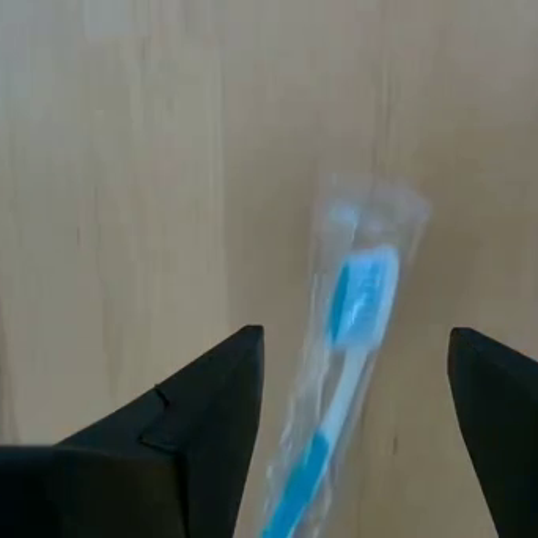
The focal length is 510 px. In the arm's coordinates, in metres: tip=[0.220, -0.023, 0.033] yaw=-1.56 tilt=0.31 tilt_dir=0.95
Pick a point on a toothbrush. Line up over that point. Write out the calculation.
Toothbrush: at (368, 276)
Where the gripper would land: (377, 306)
Offset right in the image ≈ -0.003 m
Offset up in the image ≈ 0.009 m
Image right, in the arm's axes = (cos(yaw), sin(yaw)) = (cos(-1.56), sin(-1.56)) = (0.011, -1.000)
Image up, in the arm's axes = (-sin(yaw), cos(yaw)) = (1.000, 0.011)
Move = offset right × image right + offset up × image up = -0.003 × (0.011, -1.000) + 0.009 × (1.000, 0.011) = (0.009, 0.003) m
Target = tip + move = (0.220, -0.023) + (0.009, 0.003) = (0.229, -0.020) m
Distance to move = √(0.009² + 0.003²) = 0.009 m
Lined up to begin with (within 0.02 m)? 0.009 < 0.02, so yes
